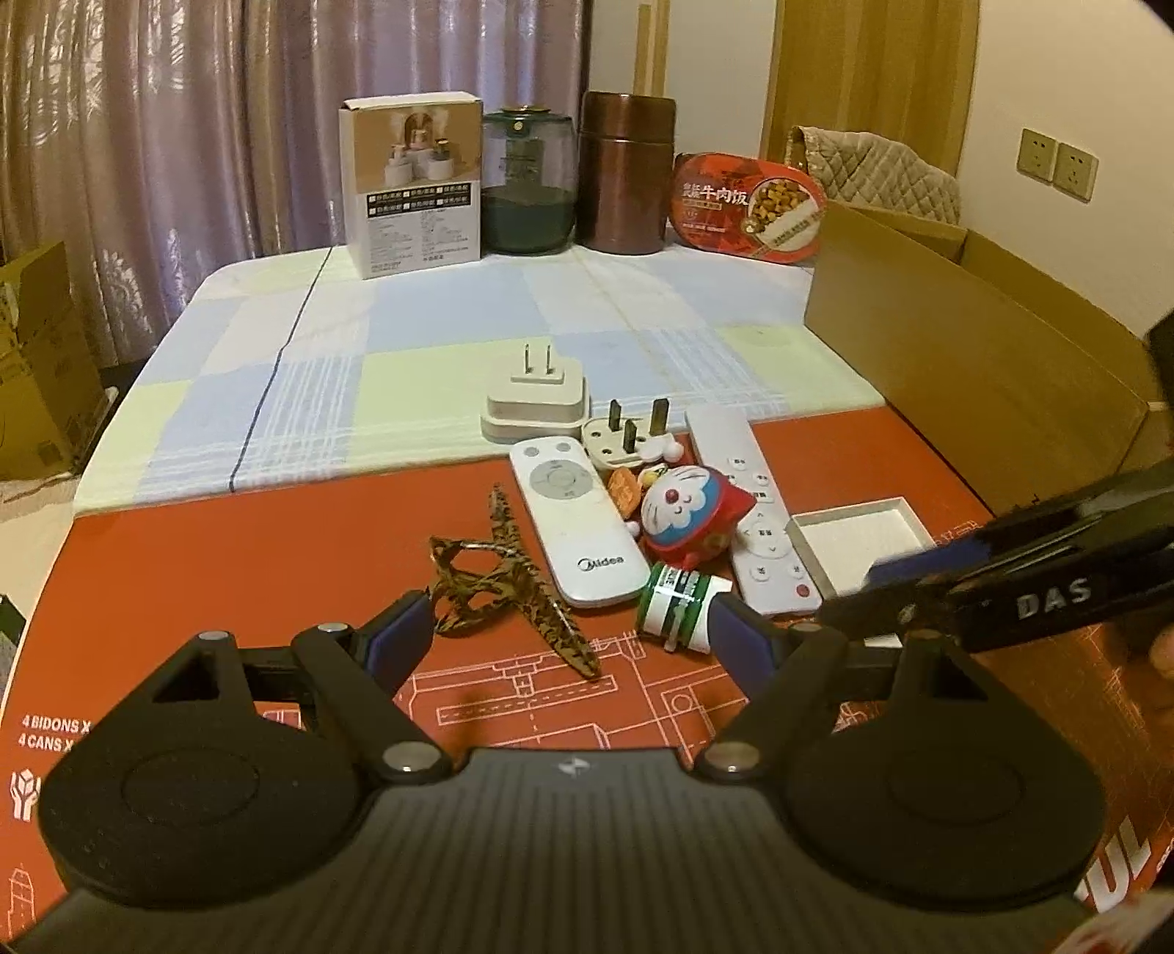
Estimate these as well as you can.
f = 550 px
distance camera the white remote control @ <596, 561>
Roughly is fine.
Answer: 24 cm.
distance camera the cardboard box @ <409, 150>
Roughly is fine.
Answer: 45 cm.
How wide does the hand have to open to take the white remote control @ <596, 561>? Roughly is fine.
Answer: 4 cm.
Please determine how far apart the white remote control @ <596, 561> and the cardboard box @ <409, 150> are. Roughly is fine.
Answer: 44 cm.
